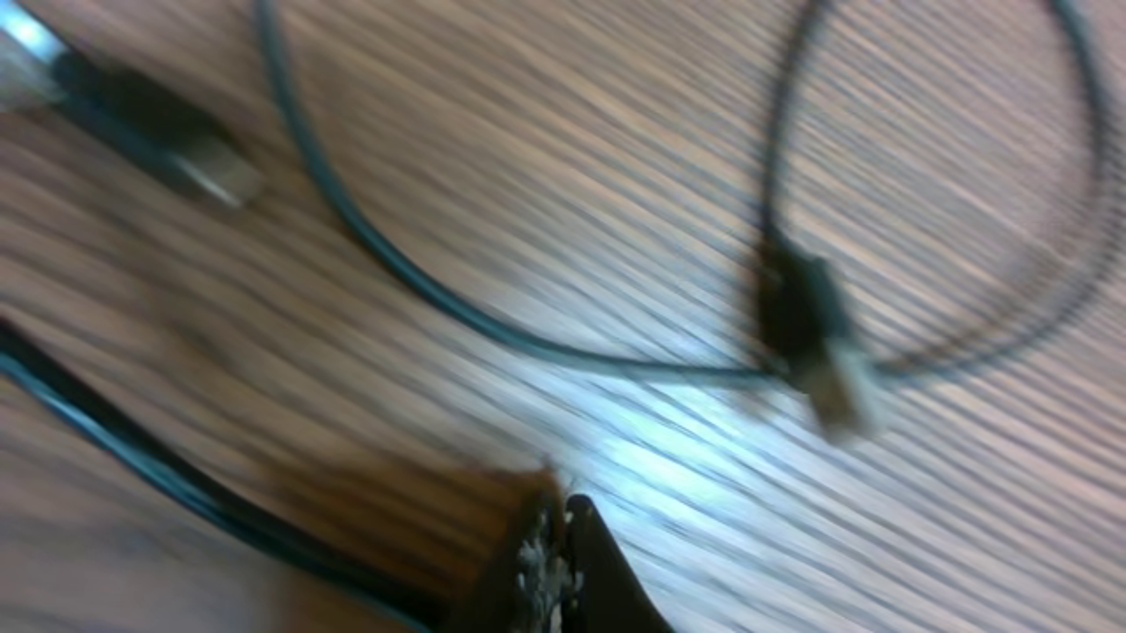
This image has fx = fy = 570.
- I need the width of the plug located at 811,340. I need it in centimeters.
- approximately 1.4 cm
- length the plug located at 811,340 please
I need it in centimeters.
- approximately 4.0 cm
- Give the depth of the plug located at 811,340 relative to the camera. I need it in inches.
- approximately 4.0 in
